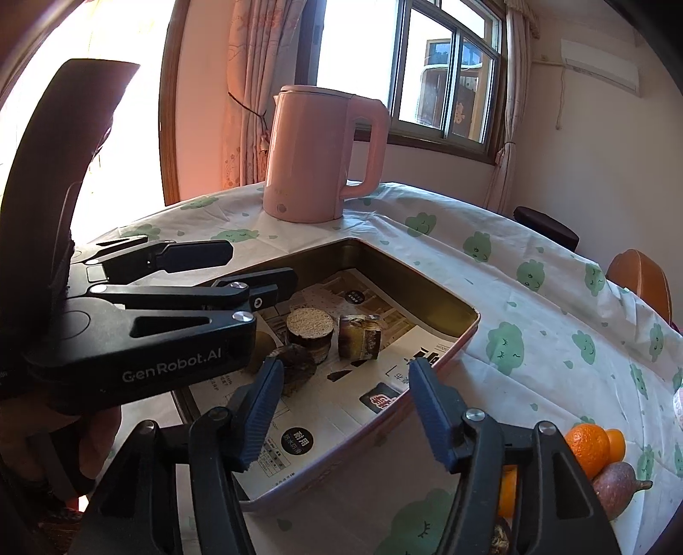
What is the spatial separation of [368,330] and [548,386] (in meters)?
0.179

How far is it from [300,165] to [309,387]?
31.4 cm

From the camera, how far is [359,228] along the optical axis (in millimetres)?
382

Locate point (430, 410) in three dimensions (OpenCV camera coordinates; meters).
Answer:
(0.031, 0.042, 0.085)

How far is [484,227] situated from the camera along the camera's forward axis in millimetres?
350

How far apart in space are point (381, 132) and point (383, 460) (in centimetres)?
38.5

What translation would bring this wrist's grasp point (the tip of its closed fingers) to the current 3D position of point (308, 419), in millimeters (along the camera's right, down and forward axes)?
(-23, 41, 19)

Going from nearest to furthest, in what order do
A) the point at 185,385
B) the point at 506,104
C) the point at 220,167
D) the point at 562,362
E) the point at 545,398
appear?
1. the point at 185,385
2. the point at 545,398
3. the point at 562,362
4. the point at 220,167
5. the point at 506,104

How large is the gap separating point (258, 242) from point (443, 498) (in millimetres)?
332

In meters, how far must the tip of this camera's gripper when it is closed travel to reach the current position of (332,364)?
0.060

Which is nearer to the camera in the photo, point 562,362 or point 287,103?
point 562,362

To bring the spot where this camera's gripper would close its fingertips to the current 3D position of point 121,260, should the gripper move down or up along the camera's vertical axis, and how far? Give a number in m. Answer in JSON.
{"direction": "up", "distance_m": 0.055}

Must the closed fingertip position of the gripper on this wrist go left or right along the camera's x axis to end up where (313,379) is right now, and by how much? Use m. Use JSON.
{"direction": "left", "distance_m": 0.022}

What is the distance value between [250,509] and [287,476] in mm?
47

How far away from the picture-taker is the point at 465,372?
18.8 centimetres

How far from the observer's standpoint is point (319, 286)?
260 mm

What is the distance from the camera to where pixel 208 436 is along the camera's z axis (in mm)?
63

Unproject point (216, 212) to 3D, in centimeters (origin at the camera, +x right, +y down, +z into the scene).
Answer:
(-20.5, -13.0, 36.9)

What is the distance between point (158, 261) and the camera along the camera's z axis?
0.128 m

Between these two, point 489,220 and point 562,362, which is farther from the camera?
point 489,220

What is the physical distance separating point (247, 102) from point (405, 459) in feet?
3.366

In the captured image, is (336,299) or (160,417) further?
(336,299)

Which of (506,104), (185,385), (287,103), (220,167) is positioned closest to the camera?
(185,385)

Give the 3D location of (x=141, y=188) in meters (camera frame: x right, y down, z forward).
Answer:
(-0.804, -0.417, 0.745)

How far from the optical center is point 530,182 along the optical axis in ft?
5.779

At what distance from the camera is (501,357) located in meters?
0.201

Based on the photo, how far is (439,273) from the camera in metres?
0.299
